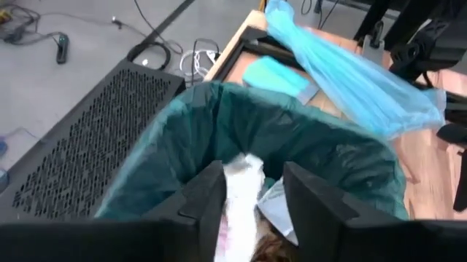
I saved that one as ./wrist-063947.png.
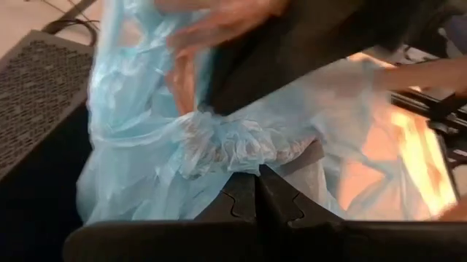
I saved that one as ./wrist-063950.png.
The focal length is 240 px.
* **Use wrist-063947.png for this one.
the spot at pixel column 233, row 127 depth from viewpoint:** 245 millimeters
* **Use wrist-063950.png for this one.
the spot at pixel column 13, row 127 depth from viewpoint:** 541 millimeters
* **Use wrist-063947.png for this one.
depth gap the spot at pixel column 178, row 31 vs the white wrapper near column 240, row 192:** 1532 millimeters
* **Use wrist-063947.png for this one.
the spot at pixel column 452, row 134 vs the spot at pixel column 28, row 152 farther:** the spot at pixel column 28, row 152
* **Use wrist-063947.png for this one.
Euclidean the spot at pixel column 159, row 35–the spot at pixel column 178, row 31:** 150 millimeters
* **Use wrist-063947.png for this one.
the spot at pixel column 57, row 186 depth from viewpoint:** 576 millimeters
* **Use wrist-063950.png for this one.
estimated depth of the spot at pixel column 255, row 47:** 87 millimeters
